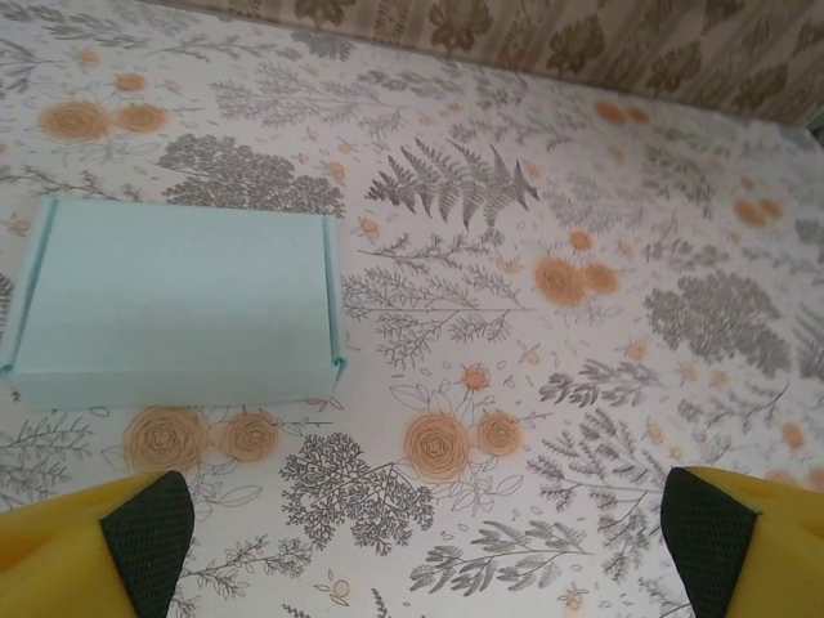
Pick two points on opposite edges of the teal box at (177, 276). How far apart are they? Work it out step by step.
Actual size ≈ 10.8 cm
Endpoints: (169, 404), (182, 207)
Size in pixels = √((182 − 169)² + (404 − 207)²) = 197 px
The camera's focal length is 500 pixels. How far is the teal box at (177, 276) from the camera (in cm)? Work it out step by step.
Depth = focal length × actual size ÷ size in pixels = 500 × 10.8 ÷ 197 = 27.4 cm
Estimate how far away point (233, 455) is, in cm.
26.3
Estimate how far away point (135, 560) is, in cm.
7.8
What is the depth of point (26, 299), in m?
0.23
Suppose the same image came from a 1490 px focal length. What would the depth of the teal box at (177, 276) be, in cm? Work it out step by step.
Depth = focal length × actual size ÷ size in pixels = 1490 × 10.8 ÷ 197 = 81.7 cm
